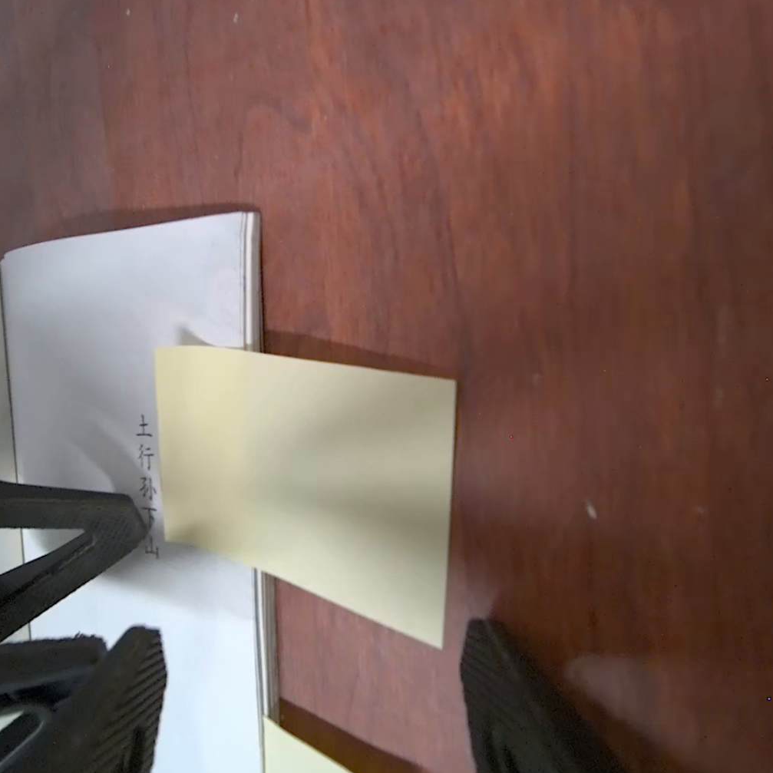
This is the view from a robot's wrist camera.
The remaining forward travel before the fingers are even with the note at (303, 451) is 3.6 cm.
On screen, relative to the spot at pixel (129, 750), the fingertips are higher.
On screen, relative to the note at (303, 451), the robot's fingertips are lower.
